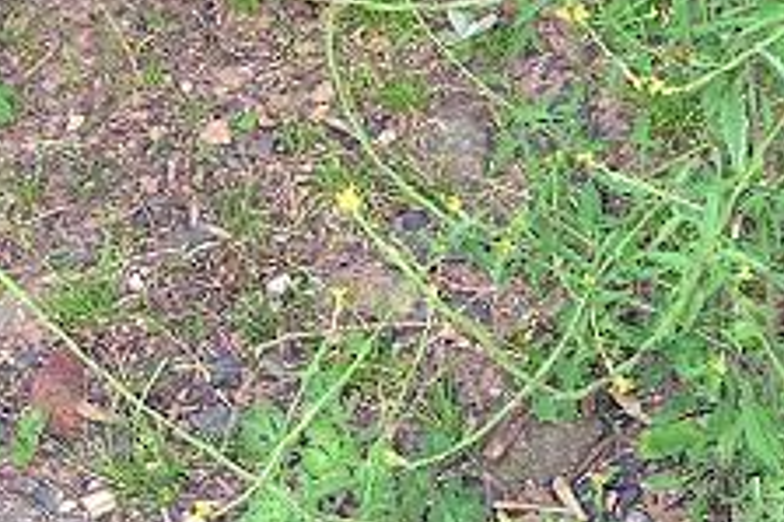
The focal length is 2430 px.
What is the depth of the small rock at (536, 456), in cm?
285.4
